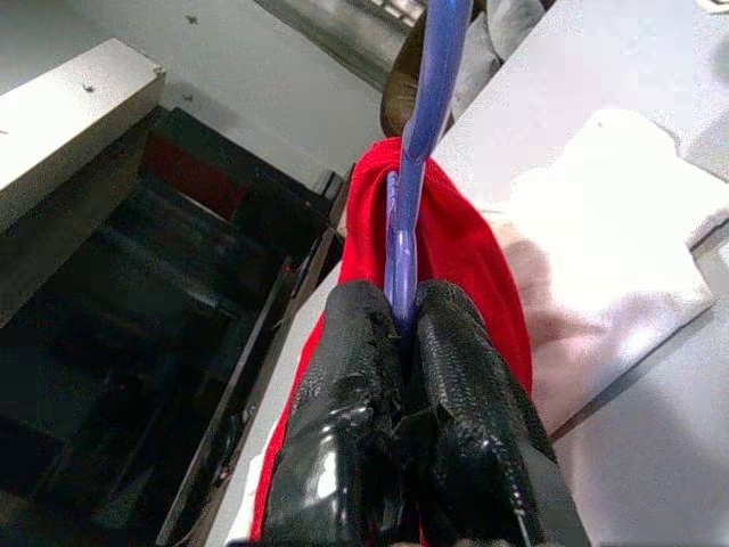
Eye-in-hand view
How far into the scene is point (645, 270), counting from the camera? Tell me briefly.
Its depth is about 196mm.

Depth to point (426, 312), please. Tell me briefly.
The camera is 78mm from point (426, 312).

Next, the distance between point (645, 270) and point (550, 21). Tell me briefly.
Around 443mm.

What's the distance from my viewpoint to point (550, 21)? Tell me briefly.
521mm or so.

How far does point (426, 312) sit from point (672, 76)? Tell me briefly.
~272mm

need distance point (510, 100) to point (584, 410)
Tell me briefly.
Roughly 388mm.

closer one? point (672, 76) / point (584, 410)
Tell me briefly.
Going with point (584, 410).

